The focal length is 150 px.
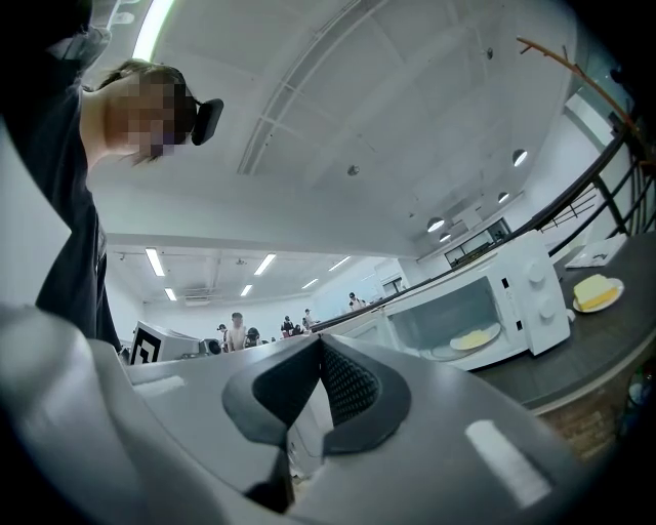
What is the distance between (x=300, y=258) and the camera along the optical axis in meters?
5.068

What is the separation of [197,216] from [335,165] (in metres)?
2.534

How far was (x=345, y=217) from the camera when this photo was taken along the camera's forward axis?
3.442m

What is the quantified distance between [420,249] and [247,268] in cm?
668.0

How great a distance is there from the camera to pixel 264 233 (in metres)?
2.025

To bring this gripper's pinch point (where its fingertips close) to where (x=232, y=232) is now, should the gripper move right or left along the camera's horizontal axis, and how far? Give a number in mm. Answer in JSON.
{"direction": "left", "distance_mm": 1108}

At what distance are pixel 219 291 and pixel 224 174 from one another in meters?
4.896

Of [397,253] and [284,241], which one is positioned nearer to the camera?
[284,241]

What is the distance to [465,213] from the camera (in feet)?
14.921

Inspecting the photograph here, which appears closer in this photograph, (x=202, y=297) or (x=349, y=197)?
(x=349, y=197)

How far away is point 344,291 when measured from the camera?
19.734ft

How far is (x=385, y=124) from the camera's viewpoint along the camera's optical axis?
7.116ft

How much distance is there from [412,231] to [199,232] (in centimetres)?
646.6

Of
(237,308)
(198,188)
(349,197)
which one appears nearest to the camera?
(198,188)

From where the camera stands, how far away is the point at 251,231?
6.250 feet

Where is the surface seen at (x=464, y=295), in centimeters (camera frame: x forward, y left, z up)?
(44.3, -51.5, -13.1)

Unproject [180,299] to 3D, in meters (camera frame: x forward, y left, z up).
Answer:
(4.324, 5.134, -1.440)

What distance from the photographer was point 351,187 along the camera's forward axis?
3.381m

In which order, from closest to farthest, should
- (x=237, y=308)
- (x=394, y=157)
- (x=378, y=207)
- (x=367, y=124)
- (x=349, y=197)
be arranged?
(x=367, y=124), (x=394, y=157), (x=349, y=197), (x=378, y=207), (x=237, y=308)

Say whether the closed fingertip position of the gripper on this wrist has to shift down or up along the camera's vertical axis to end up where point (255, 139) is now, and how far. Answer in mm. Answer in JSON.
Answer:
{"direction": "up", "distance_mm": 1725}

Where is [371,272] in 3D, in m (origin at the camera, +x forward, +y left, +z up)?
(5.787, -1.837, -0.470)

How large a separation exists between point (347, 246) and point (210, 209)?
2446mm

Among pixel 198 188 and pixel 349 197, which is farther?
pixel 349 197

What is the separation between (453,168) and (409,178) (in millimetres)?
1668

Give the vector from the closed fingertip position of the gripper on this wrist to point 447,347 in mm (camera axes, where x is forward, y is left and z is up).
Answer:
(280, -410, -231)

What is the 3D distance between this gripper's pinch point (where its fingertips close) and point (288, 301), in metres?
6.745

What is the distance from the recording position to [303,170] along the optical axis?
8.859 ft
